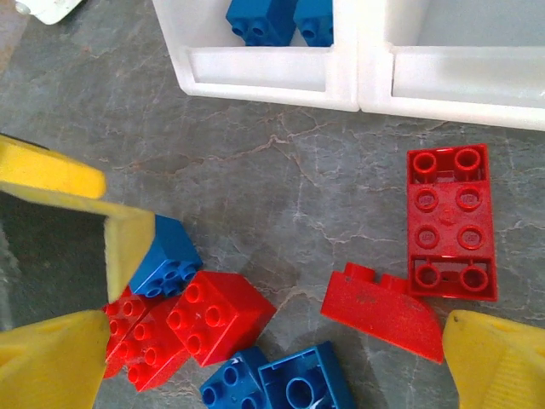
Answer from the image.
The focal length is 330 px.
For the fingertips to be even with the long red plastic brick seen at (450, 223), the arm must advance 4.8 cm.
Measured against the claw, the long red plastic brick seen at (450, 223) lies right.
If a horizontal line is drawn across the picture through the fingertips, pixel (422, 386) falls below it.
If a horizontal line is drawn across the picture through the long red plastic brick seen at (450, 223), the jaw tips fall below it.
